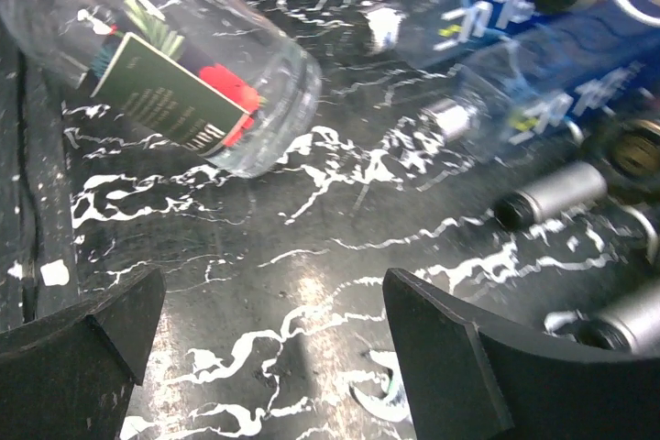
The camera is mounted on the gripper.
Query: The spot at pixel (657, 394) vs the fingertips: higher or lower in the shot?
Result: The spot at pixel (657, 394) is lower in the shot.
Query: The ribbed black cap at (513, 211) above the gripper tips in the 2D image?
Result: Yes.
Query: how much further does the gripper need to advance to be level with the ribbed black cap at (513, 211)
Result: The ribbed black cap at (513, 211): 0.094 metres.
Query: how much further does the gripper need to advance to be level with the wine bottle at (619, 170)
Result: The wine bottle at (619, 170): 0.117 metres.
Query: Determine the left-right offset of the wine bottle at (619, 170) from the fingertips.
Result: Around 0.237 metres right.
